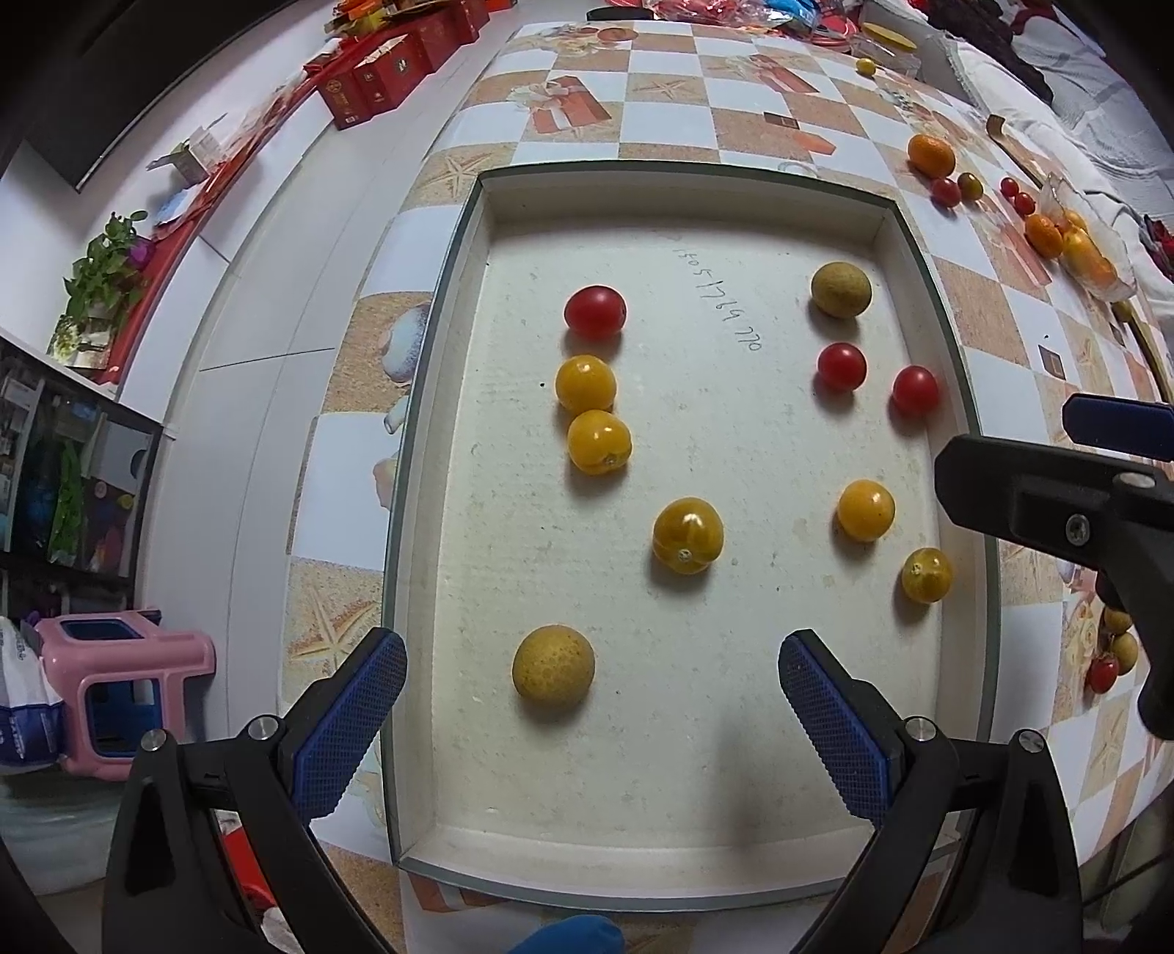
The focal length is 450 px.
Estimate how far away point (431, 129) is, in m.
1.08
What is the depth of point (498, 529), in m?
0.16
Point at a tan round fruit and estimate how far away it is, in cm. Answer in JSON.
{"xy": [556, 657], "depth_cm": 12.8}
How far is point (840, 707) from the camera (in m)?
0.07
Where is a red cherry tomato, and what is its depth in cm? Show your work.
Pixel: (596, 312)
Opposite edges: (563, 312), (626, 312)
Span in the image = 626 − 563 = 63 px
Real span ≈ 2.4 cm
Distance from the camera = focal length × real span / span in the image = 450 × 2.4 / 63 = 17.1 cm
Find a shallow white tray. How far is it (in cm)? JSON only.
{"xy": [687, 789], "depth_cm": 13.6}
